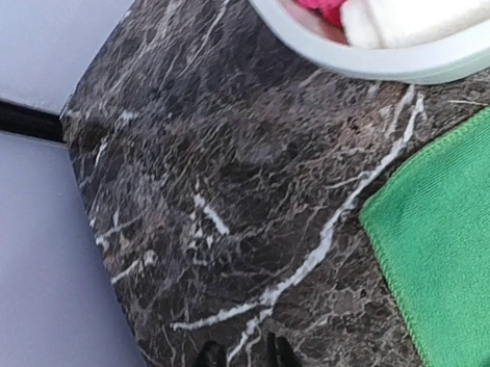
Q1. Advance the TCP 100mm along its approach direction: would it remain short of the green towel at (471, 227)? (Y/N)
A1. N

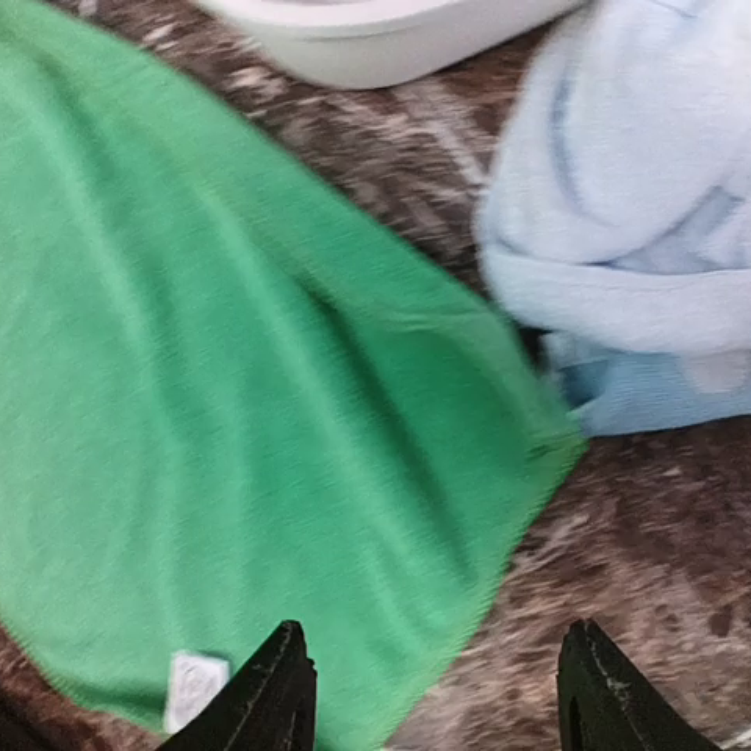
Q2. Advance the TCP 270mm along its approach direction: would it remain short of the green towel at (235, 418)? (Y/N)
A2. N

